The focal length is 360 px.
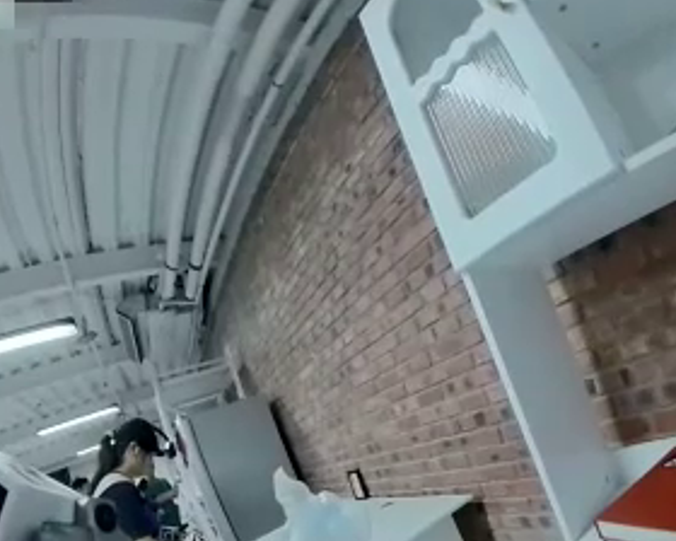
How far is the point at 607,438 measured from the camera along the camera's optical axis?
0.578 m

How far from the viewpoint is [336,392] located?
1659 millimetres

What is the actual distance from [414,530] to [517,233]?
88.3cm

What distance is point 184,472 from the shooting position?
2.411 m

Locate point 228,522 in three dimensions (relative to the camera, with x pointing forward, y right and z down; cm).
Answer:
(186.7, -73.8, 132.4)

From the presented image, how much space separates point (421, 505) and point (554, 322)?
0.847m

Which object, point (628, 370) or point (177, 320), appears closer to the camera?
point (628, 370)

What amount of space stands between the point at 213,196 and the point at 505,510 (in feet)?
6.802

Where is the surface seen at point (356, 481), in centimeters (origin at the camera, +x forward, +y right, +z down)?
(157.9, 2.0, 97.4)

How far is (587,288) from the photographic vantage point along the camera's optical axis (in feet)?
2.103

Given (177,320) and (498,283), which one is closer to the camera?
(498,283)

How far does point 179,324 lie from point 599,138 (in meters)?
3.689

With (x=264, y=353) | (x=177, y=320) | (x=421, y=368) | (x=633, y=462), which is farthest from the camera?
(x=177, y=320)

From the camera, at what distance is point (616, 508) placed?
0.310 meters

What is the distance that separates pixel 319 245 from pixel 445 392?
87.0 cm

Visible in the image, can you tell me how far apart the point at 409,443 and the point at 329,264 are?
2.592ft

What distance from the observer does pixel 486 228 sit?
0.518m

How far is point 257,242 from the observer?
234.1 cm

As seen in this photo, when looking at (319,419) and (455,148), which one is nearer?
(455,148)

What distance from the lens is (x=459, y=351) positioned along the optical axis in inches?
38.75

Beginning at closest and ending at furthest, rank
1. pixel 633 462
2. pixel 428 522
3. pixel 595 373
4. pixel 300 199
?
pixel 633 462, pixel 595 373, pixel 428 522, pixel 300 199

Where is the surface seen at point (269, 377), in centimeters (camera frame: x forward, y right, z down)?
(243.8, -46.9, 66.6)

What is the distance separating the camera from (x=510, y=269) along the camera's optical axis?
2.063ft
